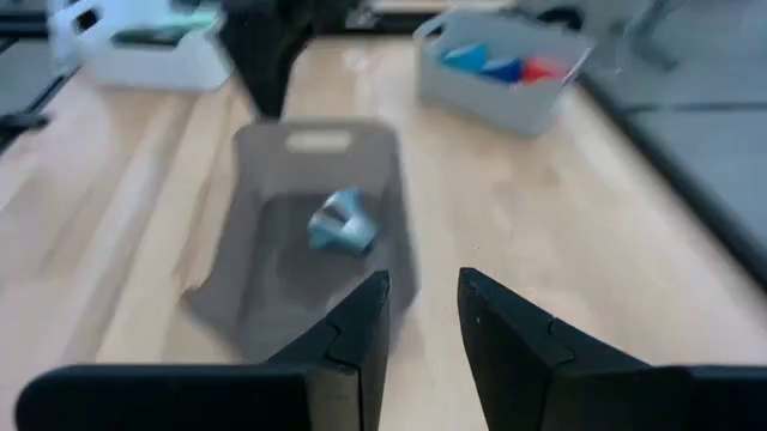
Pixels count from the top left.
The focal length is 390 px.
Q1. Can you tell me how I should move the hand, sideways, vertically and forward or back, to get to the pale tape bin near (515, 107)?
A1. 142 millimetres right / 18 millimetres up / 374 millimetres forward.

